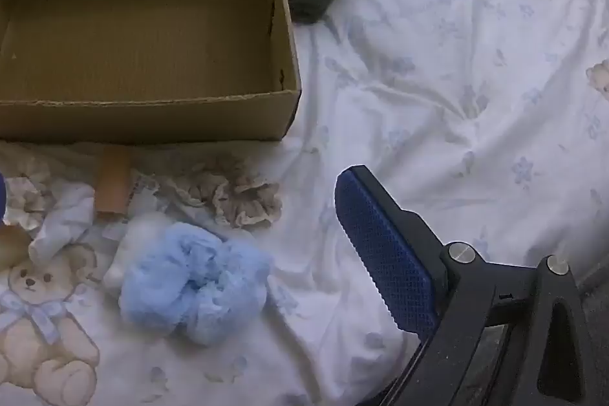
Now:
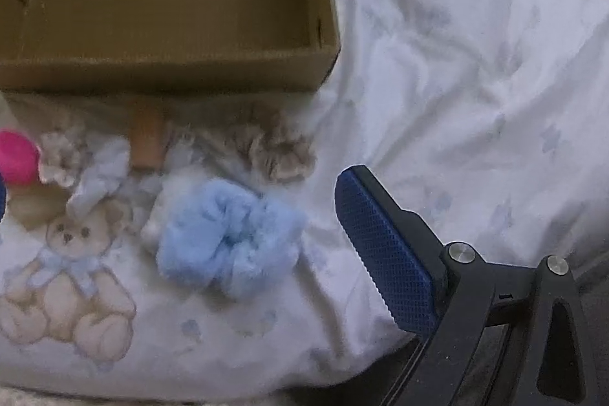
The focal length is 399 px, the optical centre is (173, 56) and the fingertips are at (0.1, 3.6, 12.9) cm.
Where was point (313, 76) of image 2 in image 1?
[277, 125]
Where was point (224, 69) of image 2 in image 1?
[189, 114]
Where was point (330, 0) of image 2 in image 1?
[291, 50]
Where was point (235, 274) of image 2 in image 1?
[201, 316]
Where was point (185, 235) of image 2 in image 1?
[149, 278]
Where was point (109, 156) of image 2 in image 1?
[74, 201]
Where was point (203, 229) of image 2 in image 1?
[167, 272]
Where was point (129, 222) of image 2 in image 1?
[93, 268]
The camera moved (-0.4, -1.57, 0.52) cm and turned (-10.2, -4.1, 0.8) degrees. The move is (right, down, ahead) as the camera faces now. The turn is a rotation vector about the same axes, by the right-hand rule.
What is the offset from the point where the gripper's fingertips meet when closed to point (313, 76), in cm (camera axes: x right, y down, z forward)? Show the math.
In image 1: (277, 125)
Lens distortion: small
Without the rotation = (277, 125) rotated by (10.2, 4.1, -0.8) degrees = (307, 52)
Shift in y = 52 - 76 = -24 px
Pixels from centre = 52 - 56 = -4 px
Depth = (focal length * move down - pixels from centre * move ahead) / shift = (399 * (-1.57) - (-4) * 0.52) / (-24) = (-626.43 - (-2.08)) / (-24) = -624.35 / (-24) = 26.0 cm
Right of the camera ≈ 9.6 cm
Down from the camera ≈ 1.4 cm
From the fingertips = (right, down, depth) - fingertips = (9.6, 1.4, 26.0) - (0.1, 3.6, 12.9) = (9.5, -2.2, 13.1) cm
Would closing now pinch that exact spot? no
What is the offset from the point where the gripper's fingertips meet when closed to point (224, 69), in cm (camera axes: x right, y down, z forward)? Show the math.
In image 1: (189, 114)
Lens distortion: small
Without the rotation = (189, 114) rotated by (10.2, 4.1, -0.8) degrees = (218, 42)
Shift in y = 42 - 69 = -27 px
Pixels from centre = 42 - 56 = -14 px
Depth = (focal length * move down - pixels from centre * move ahead) / shift = (399 * (-1.57) - (-14) * 0.52) / (-27) = (-626.43 - (-7.28)) / (-27) = -619.15 / (-27) = 22.9 cm
Right of the camera = (x - centre x) * depth / focal length = (224 - 173) * 22.9 / 399 = 2.9 cm
Down from the camera = (y - centre y) * depth / focal length = (69 - 56) * 22.9 / 399 = 0.7 cm
From the fingertips = (right, down, depth) - fingertips = (2.9, 0.7, 22.9) - (0.1, 3.6, 12.9) = (2.8, -2.9, 10.0) cm
Would closing now pinch that exact spot? no
